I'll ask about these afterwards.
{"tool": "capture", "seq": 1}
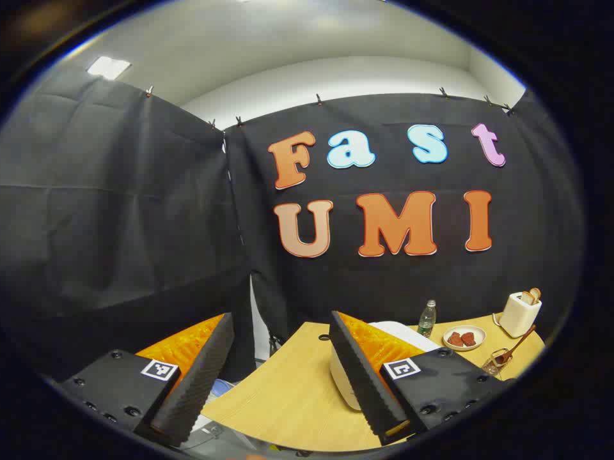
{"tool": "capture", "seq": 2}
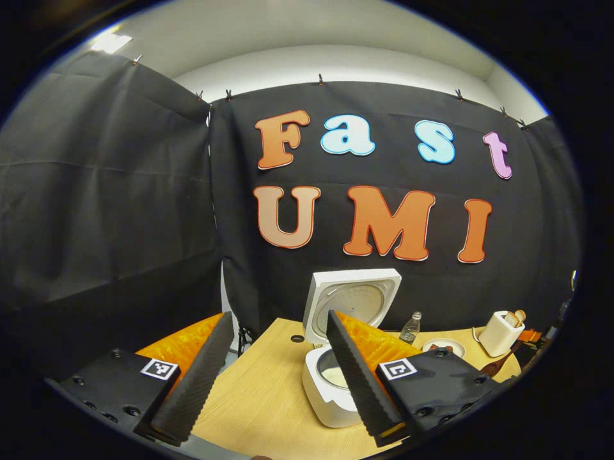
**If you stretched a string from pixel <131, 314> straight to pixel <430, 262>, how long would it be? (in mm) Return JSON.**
{"answer_mm": 1162}

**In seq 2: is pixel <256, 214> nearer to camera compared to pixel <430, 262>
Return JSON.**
{"answer": false}

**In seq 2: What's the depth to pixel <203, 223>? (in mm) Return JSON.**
{"answer_mm": 906}

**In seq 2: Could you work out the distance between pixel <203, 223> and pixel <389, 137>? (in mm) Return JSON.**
{"answer_mm": 974}

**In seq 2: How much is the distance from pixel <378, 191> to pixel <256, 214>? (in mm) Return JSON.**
{"answer_mm": 582}

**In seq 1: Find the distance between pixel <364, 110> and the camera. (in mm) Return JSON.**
{"answer_mm": 867}

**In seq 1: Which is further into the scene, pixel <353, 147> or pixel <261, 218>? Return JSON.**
{"answer": "pixel <261, 218>"}

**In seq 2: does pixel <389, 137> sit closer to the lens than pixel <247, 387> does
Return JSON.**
{"answer": false}

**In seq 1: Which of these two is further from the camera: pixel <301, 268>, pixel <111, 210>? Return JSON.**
{"answer": "pixel <301, 268>"}

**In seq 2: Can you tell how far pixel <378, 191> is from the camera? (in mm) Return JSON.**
{"answer_mm": 773}

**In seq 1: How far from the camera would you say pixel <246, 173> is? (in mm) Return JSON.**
{"answer_mm": 1176}

